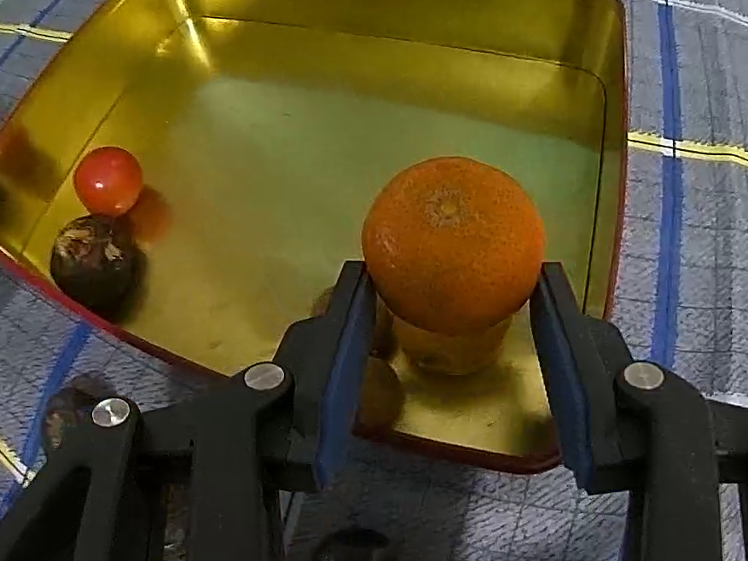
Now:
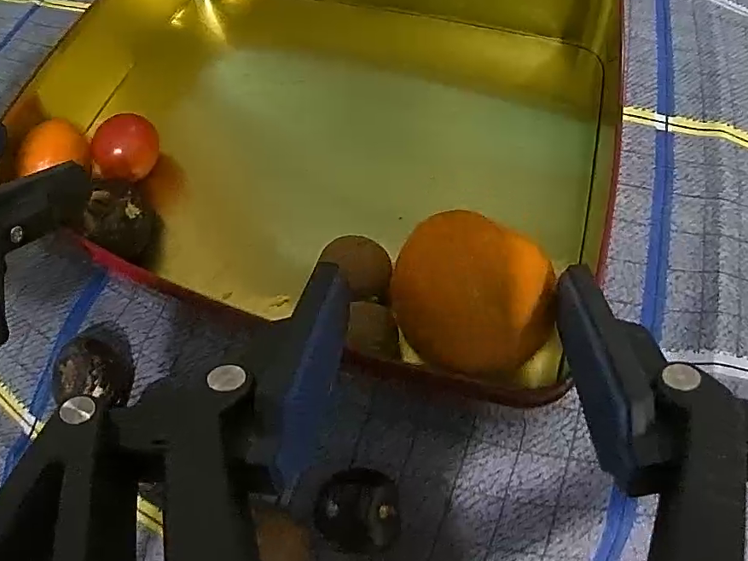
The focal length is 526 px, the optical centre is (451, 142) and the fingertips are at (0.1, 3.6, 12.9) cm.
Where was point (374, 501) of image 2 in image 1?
out of view
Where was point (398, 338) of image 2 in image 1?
[398, 394]
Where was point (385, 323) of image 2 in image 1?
[384, 379]
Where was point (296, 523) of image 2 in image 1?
out of view
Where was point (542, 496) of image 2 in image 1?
[547, 550]
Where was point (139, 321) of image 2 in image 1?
[125, 371]
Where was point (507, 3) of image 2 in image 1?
[503, 26]
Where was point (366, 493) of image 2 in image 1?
[363, 554]
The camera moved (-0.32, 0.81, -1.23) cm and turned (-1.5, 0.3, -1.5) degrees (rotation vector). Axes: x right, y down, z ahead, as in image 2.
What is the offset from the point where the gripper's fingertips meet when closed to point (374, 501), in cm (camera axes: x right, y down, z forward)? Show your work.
Same point in image 1: out of view, so can't triangulate
Depth ≈ 11.8 cm
Right of the camera ≈ -2.1 cm
Down from the camera ≈ 9.8 cm
Offset = (right, down, depth) − fingertips = (-2.1, 9.8, 11.8) − (0.1, 3.6, 12.9) = (-2.2, 6.2, -1.1) cm
Between the fingers? no
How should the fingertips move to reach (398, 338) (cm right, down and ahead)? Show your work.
Same point in image 1: (398, 394)
Lens distortion: too large to triangulate
Depth ≈ 14.9 cm
Right of the camera ≈ -1.6 cm
Down from the camera ≈ 5.8 cm
Offset = (right, down, depth) − fingertips = (-1.6, 5.8, 14.9) − (0.1, 3.6, 12.9) = (-1.7, 2.2, 2.0) cm
Between the fingers? no
